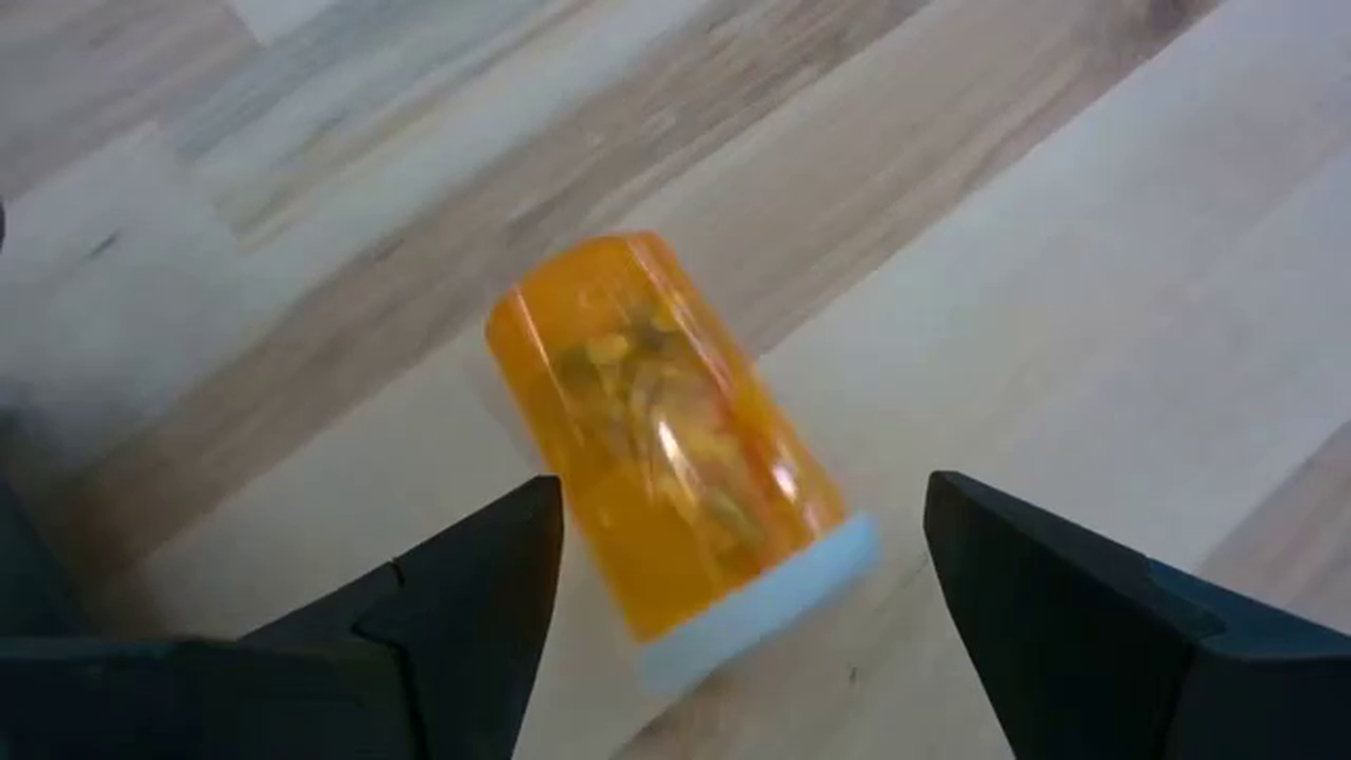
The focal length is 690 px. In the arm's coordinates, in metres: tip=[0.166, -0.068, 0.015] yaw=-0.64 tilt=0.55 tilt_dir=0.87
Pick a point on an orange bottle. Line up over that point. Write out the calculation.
Orange bottle: pixel (657, 457)
Where the gripper would land: (745, 505)
Offset right in the picture ≈ -0.014 m
Offset up in the picture ≈ 0.008 m
Picture right, in the arm's axes = (cos(yaw), sin(yaw)) = (cos(-0.64), sin(-0.64)) = (0.802, -0.597)
Picture up, in the arm's axes = (-sin(yaw), cos(yaw)) = (0.597, 0.802)
Move = offset right × picture right + offset up × picture up = -0.014 × (0.802, -0.597) + 0.008 × (0.597, 0.802) = (-0.006, 0.015) m
Goal = tip + move = (0.166, -0.068) + (-0.006, 0.015) = (0.160, -0.053) m
Distance to move = √((-0.006)² + 0.015²) = 0.016 m
Lined up before the move (within 0.02 m)? 0.016 < 0.02, so yes
